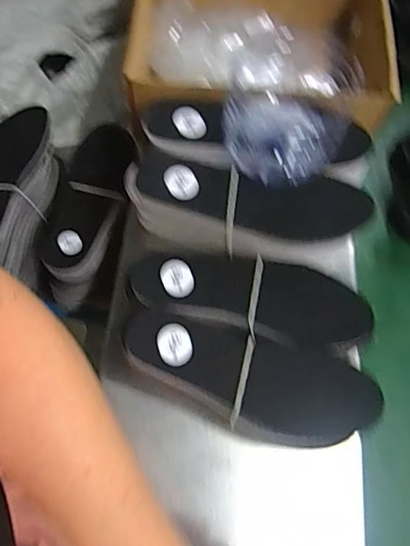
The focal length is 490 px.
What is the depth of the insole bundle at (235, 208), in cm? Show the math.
Edge pixels: (126, 186), (368, 221)
True size ≈ 23.2 cm
Apparent size = sqrt((368 - 126)^2 + (221 - 186)^2) = 245 px
Depth = focal length * true size / apparent size = 490 * 23.2 / 245 = 46.4 cm
